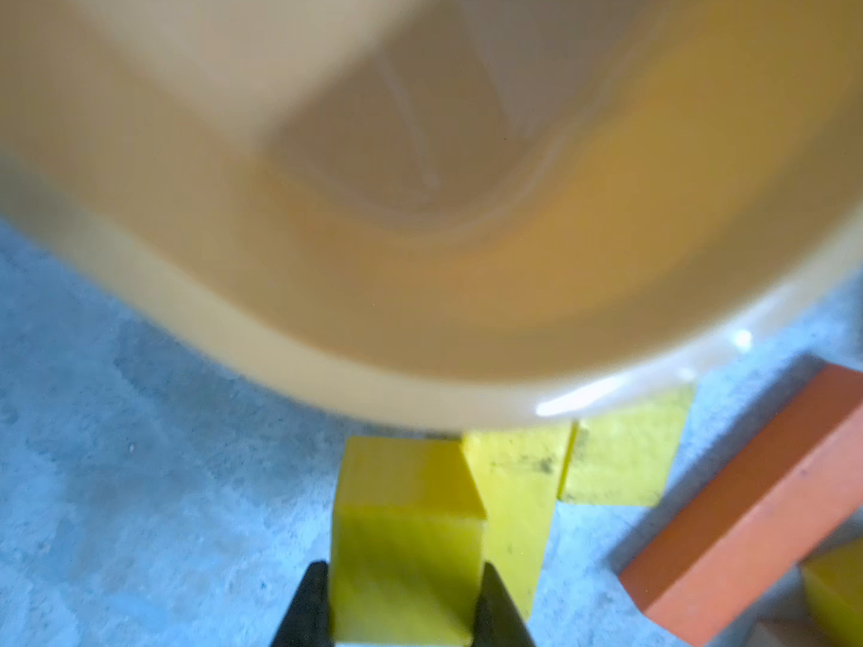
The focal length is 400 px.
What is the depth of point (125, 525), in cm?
11.8
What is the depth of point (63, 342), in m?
0.101
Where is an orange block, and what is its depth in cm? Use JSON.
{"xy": [834, 447], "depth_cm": 10.9}
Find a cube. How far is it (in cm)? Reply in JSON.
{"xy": [408, 529], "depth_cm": 7.4}
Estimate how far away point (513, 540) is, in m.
0.111
